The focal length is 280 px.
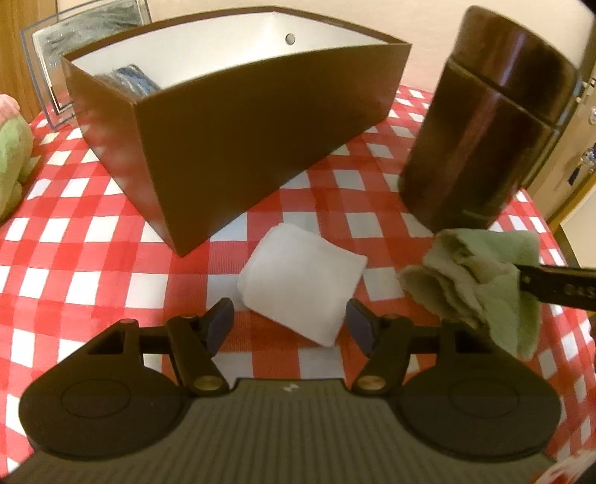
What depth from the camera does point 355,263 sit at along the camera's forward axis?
19.5 centimetres

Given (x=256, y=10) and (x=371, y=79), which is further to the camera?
(x=256, y=10)

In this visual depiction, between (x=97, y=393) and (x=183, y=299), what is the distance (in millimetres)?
122

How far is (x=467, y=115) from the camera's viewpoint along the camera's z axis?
0.505ft

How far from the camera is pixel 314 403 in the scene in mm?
53

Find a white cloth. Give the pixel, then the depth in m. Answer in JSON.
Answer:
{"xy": [299, 285], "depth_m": 0.181}

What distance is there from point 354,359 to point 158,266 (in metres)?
0.143

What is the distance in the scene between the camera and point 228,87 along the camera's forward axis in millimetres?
124

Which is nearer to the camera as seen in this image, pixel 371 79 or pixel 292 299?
pixel 292 299

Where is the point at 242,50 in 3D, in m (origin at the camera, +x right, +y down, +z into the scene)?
(-0.080, -0.296, 0.366)

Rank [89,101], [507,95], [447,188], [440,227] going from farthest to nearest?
1. [440,227]
2. [447,188]
3. [89,101]
4. [507,95]

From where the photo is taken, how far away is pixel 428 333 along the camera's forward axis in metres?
0.085

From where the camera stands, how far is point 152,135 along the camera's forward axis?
0.108 meters

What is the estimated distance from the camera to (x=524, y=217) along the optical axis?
0.266 meters

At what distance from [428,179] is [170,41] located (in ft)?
1.123

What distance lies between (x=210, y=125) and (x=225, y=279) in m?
0.098

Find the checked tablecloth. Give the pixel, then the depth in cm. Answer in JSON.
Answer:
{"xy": [92, 230], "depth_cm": 18.6}

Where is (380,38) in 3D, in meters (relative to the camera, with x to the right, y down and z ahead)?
(0.117, -0.262, 0.286)

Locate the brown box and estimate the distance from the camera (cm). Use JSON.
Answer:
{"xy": [231, 149], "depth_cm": 15.7}

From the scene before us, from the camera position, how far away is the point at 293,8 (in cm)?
35.7
